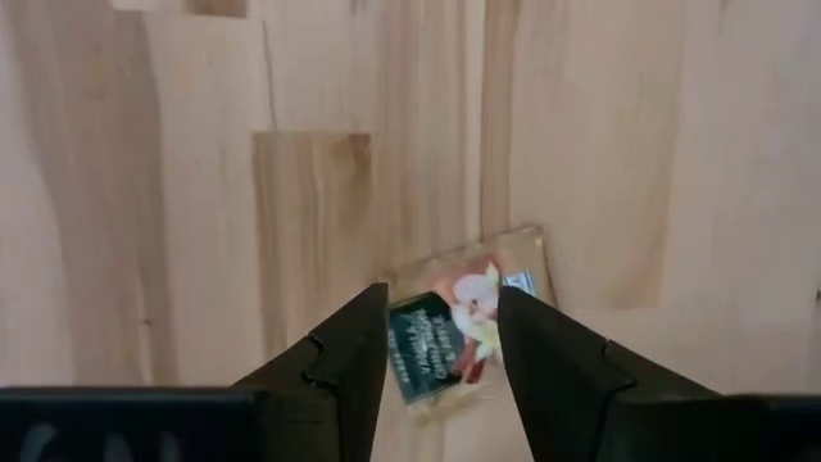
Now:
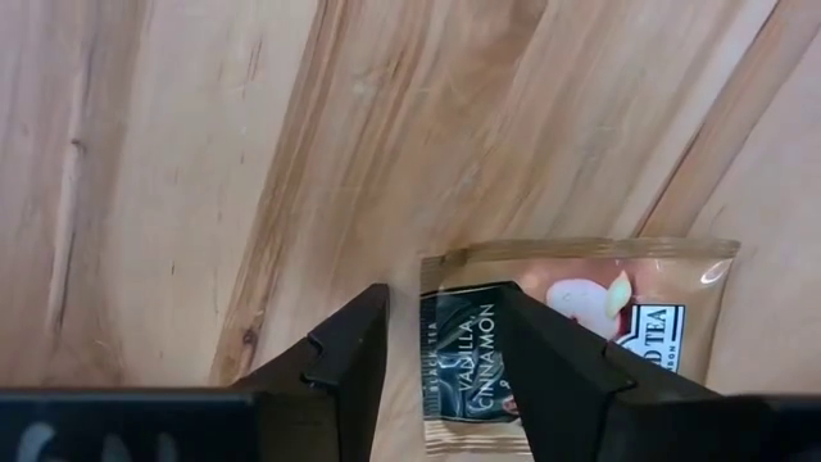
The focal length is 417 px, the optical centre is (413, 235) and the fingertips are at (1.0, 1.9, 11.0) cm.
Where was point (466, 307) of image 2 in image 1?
[406, 317]
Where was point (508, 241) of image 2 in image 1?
[414, 263]
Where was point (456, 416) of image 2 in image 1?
[425, 392]
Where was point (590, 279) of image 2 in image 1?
[474, 272]
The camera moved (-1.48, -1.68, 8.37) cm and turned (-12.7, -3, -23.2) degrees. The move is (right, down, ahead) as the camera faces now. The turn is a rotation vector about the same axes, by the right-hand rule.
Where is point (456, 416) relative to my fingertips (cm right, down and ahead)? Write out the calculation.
Same point in image 1: (425, 392)
Lens distortion: small
Corrected for the turn = (425, 392) rotated by (12.7, 3, 23.2) degrees = (404, 292)
Disparity in y = 292 - 416 = -124 px
Pixels from centre = 292 - 235 = 57 px
Depth = (focal length · move down - pixels from centre · move ahead) / disparity = (417 · (-1.68) - 57 · 8.37) / (-124) = (-700.56 - 477.09) / (-124) = -1177.65 / (-124) = 9.5 cm
Right of the camera = (x - centre x) · depth / focal length = (456 - 413) · 9.5 / 417 = 1.0 cm
Down from the camera = (y - centre y) · depth / focal length = (416 - 235) · 9.5 / 417 = 4.1 cm
From the fingertips = (right, down, depth) - fingertips = (1.0, 4.1, 9.5) - (1.0, 1.9, 11.0) = (0.0, 2.2, -1.5) cm
Between the fingers? maybe
